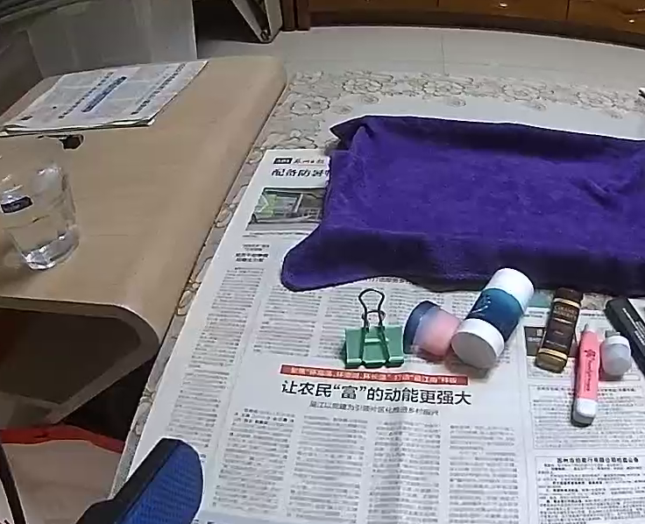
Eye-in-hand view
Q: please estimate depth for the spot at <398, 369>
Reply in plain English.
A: The camera is separated from the spot at <398, 369> by 37.7 cm.
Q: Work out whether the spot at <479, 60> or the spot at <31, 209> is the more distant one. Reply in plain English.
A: Between the spot at <479, 60> and the spot at <31, 209>, the one lying at greater depth is the spot at <479, 60>.
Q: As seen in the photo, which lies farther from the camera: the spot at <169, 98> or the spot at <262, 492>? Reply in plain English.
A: In this photo, of the spot at <169, 98> and the spot at <262, 492>, the more distant one is the spot at <169, 98>.
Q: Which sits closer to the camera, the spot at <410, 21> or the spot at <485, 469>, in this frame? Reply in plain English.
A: Of the two, the spot at <410, 21> and the spot at <485, 469>, the one nearest the camera is the spot at <485, 469>.
